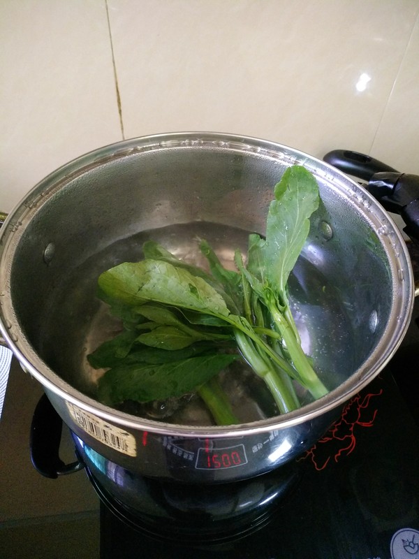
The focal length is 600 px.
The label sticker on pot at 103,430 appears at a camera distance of 326 mm.
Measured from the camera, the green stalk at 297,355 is 409 mm away.
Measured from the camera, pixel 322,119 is 512 mm away.
